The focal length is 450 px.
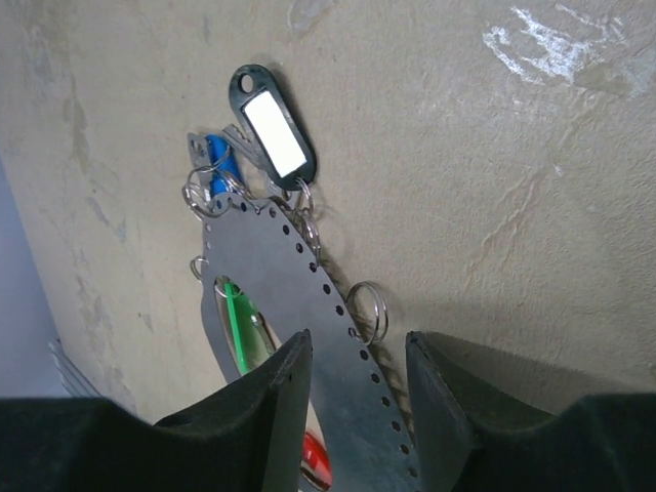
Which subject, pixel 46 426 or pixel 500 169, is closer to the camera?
pixel 46 426

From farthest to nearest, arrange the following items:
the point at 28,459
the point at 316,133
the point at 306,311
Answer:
the point at 306,311 > the point at 316,133 > the point at 28,459

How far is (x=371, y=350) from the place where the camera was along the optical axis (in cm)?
17.1

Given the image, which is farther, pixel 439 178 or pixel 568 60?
pixel 439 178

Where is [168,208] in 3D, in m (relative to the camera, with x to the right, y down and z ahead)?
(-0.091, -0.021, 0.264)

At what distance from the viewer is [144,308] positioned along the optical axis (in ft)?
1.132

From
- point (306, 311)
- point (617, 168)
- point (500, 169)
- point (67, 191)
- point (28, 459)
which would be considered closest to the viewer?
point (28, 459)

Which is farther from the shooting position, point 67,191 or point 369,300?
point 67,191

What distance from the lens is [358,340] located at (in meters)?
0.167

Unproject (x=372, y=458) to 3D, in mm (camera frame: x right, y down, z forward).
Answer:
(18, 87, 180)

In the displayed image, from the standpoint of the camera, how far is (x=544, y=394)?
12.2 cm

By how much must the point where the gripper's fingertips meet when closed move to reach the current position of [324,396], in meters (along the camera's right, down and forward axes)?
(-0.012, 0.037, 0.045)

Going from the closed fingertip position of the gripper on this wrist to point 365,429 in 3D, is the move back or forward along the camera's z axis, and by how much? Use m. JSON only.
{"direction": "forward", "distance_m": 0.030}

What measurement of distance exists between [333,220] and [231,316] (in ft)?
0.305

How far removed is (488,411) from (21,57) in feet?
1.448

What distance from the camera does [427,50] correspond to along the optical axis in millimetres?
119

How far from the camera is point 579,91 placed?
95 mm

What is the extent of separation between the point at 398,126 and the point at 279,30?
60mm

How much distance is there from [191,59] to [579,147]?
0.553ft

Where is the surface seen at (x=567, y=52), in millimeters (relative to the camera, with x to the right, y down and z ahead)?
(53, -43, 95)

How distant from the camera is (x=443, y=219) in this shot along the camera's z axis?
5.16 inches

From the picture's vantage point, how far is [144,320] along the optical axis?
353 mm

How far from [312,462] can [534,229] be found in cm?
17.0

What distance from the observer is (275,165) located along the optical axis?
0.557 ft

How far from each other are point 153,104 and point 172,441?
0.751ft

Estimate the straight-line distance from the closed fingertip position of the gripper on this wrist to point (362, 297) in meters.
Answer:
0.021

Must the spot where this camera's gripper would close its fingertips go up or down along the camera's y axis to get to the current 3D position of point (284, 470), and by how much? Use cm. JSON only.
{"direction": "down", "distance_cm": 1.9}
